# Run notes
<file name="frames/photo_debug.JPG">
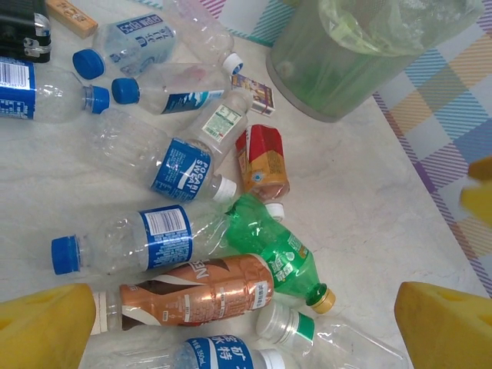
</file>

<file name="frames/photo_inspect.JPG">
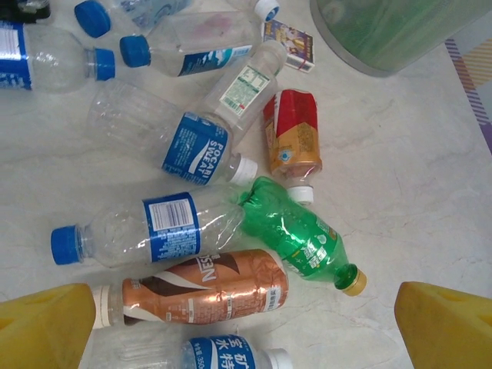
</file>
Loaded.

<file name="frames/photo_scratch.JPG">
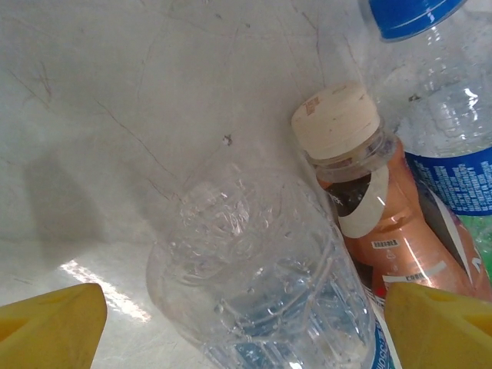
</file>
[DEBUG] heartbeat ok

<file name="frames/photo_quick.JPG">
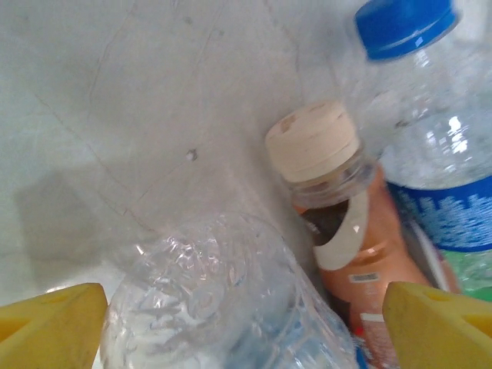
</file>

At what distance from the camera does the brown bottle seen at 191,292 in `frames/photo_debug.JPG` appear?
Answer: Approx. 10.1 in.
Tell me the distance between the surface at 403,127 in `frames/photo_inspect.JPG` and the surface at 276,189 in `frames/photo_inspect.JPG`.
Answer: Approx. 12.9 in.
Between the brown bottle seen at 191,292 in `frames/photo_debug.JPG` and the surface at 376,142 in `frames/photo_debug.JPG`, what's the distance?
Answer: Approx. 23.2 in.
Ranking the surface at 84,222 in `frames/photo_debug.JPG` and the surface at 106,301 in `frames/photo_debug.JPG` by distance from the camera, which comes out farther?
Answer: The surface at 84,222 in `frames/photo_debug.JPG`.
